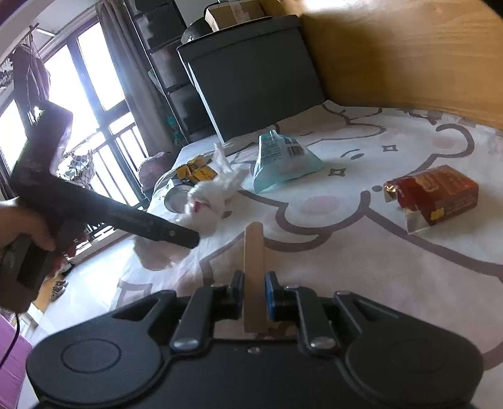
**Question:** Tell me the distance from the camera to the wooden stick @ x=254, y=303. (in inches)
**Answer:** 4.6 inches

**Question:** From this photo, how wide is the wooden stick @ x=254, y=303, in inches?
**Answer:** 0.4 inches

